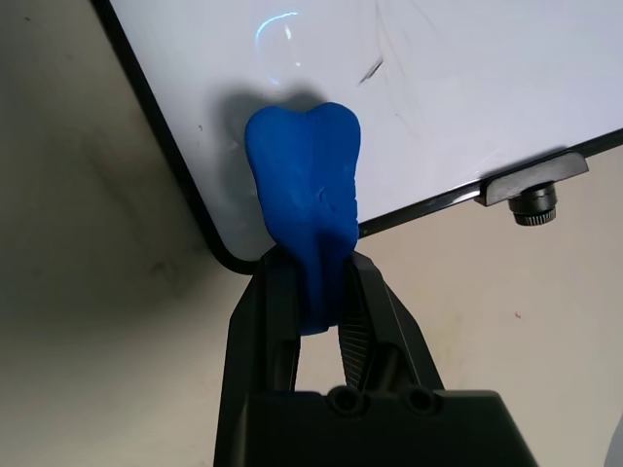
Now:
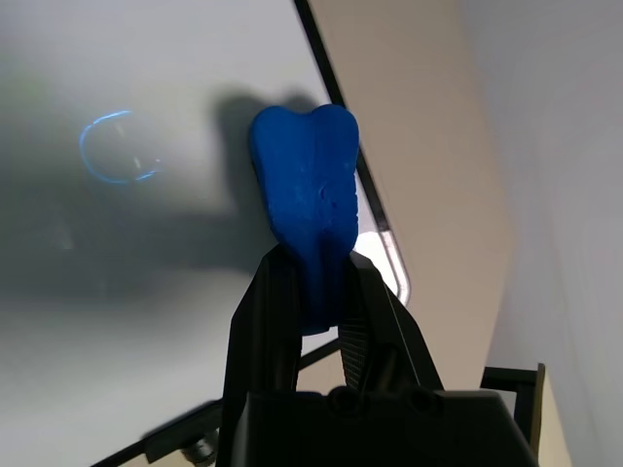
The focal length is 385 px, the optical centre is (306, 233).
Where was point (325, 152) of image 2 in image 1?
moved
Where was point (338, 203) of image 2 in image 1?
moved
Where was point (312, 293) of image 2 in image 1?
moved
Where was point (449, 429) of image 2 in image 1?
on the gripper
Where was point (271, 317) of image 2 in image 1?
on the gripper
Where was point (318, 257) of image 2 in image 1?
moved
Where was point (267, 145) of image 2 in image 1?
moved
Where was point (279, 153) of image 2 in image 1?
moved
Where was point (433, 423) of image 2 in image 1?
on the gripper
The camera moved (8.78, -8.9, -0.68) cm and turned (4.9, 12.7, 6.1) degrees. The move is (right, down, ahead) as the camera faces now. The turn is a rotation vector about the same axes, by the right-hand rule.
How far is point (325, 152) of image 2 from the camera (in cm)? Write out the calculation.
In image 1: it moved, so can't triangulate
Estimated depth ≈ 12.9 cm
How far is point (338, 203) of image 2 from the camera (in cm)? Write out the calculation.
In image 1: it moved, so can't triangulate
Estimated depth ≈ 12.9 cm
